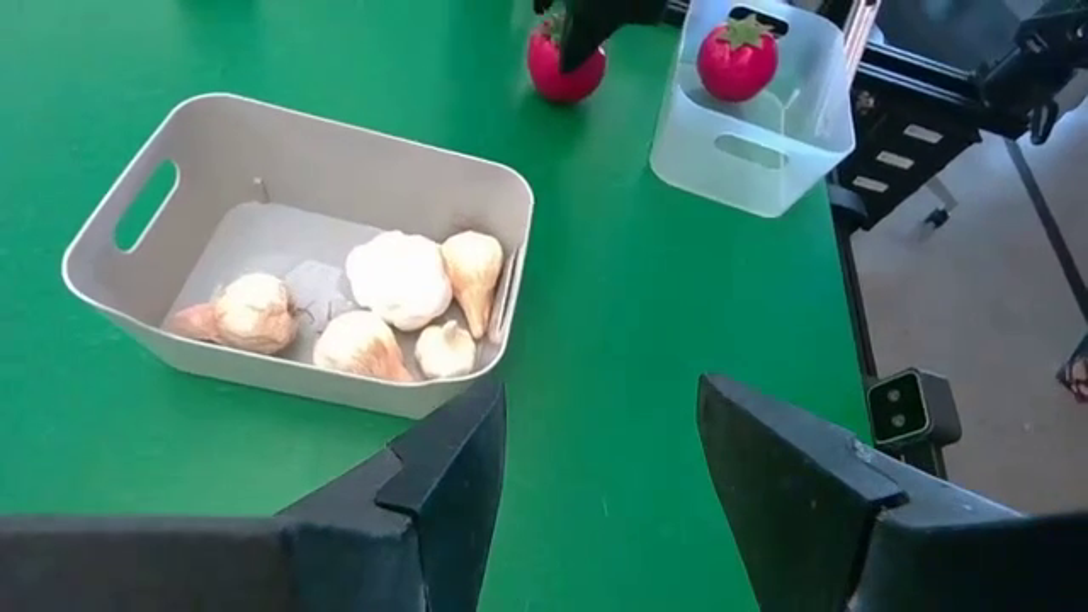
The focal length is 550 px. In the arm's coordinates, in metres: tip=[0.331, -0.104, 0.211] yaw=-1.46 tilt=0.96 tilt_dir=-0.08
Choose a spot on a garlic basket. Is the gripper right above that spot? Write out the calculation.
Garlic basket: at (512, 189)
Going straight down, the gripper lands at: (456, 571)
Offset right in the image: about 0.004 m
Offset up in the image: about 0.195 m
Image right, in the arm's axes = (cos(yaw), sin(yaw)) = (cos(-1.46), sin(-1.46)) = (0.111, -0.994)
Image up, in the arm's axes = (-sin(yaw), cos(yaw)) = (0.994, 0.111)
Move = offset right * image right + offset up * image up = 0.004 * (0.111, -0.994) + 0.195 * (0.994, 0.111) = (0.194, 0.018) m
Goal = tip + move = (0.331, -0.104) + (0.194, 0.018) = (0.525, -0.086) m
Distance to move = sqrt(0.194^2 + 0.018^2) = 0.195 m
Lined up (within 0.02 m)? 0.195 >= 0.02, so no
